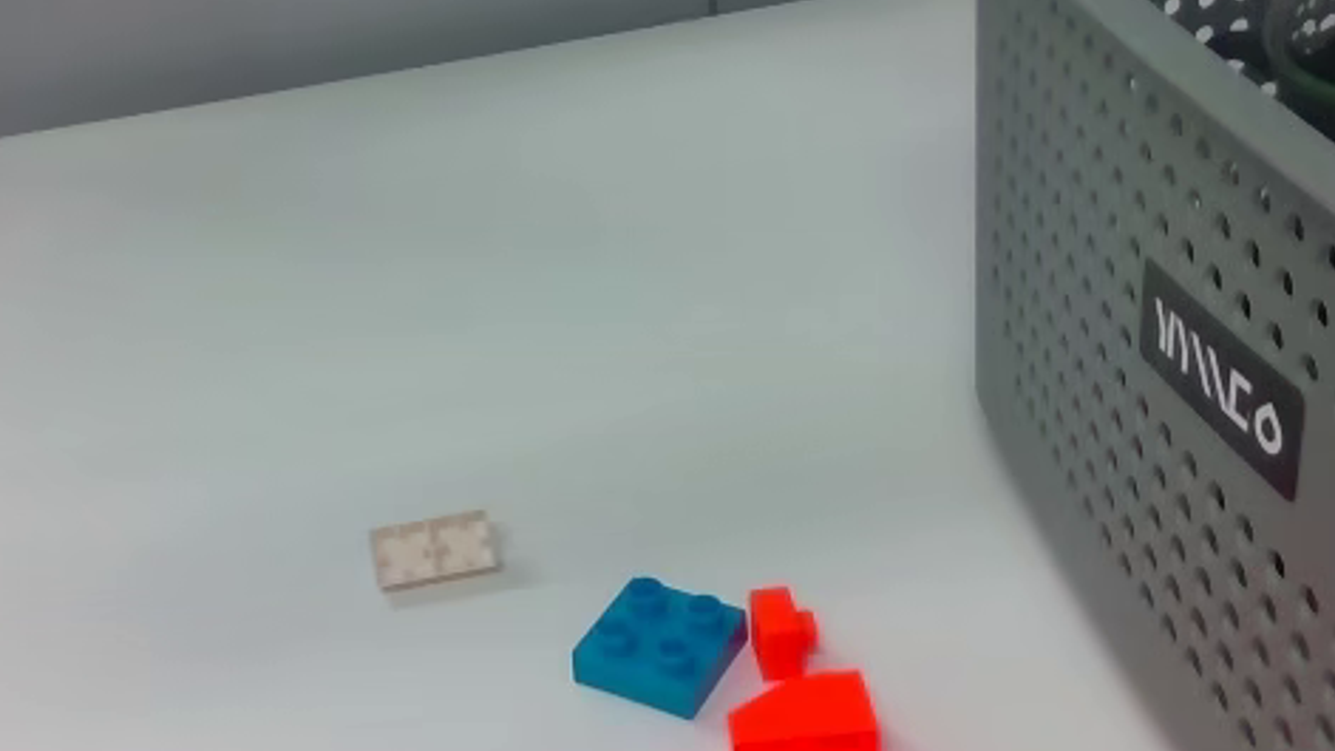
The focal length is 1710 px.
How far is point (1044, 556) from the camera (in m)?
0.430
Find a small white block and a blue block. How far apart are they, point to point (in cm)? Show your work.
Small white block: pixel (435, 551), depth ≈ 45.8 cm
Blue block: pixel (661, 644), depth ≈ 40.5 cm
Gap in the image plane ≈ 5.9 cm
Depth gap = 45.8 - 40.5 = 5.3 cm
Distance = √(gap in the image plane² + depth gap²) = √(5.9² + 5.3²) = 7.9 cm
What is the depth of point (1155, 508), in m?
0.355
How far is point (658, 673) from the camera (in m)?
0.401
